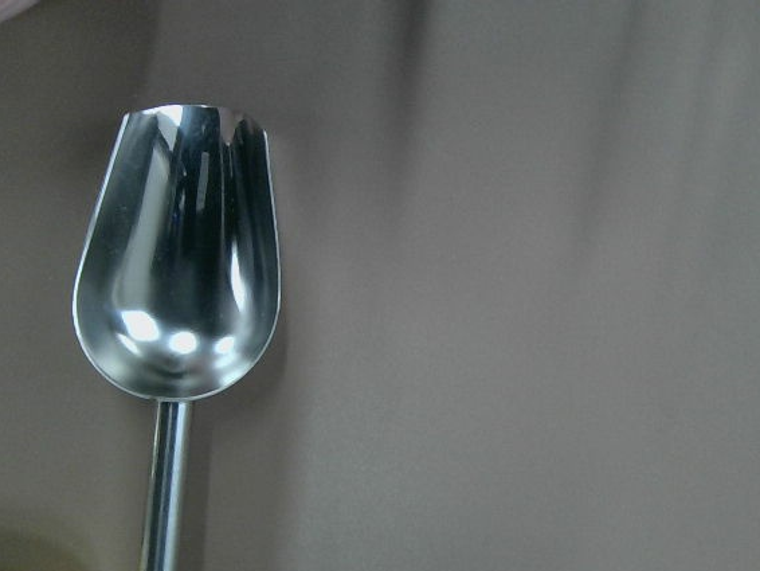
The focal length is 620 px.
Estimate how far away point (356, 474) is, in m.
0.356
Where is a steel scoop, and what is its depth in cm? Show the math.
Position in the image: (175, 312)
Endpoints: (74, 320), (249, 366)
Apparent size = sqrt((249 - 74)^2 + (366 - 320)^2) = 181 px
Actual size: about 8.4 cm
Distance from the camera = focal length * actual size / apparent size = 620 * 8.4 / 181 = 28.8 cm
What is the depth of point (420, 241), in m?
0.335
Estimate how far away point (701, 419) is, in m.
0.356
